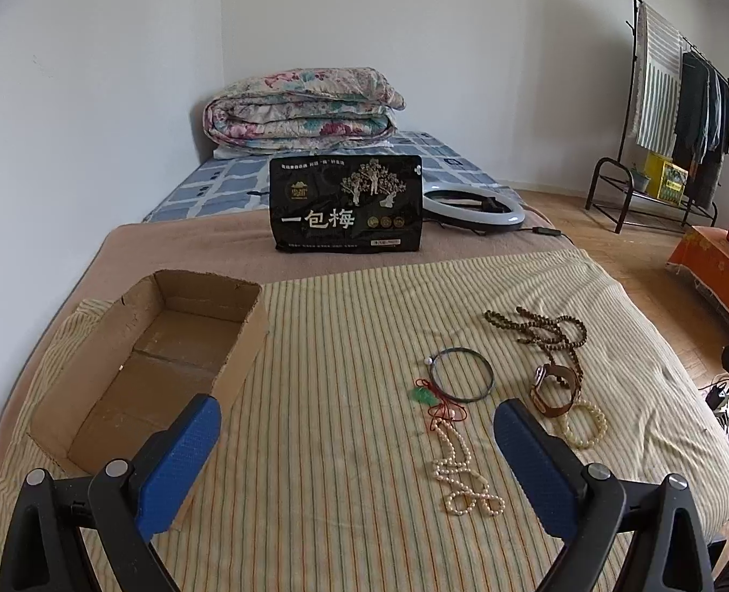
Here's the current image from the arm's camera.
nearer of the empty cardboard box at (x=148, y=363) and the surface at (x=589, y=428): the surface at (x=589, y=428)
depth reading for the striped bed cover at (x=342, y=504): 22 centimetres
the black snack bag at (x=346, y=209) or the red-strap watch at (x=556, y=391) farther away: the black snack bag
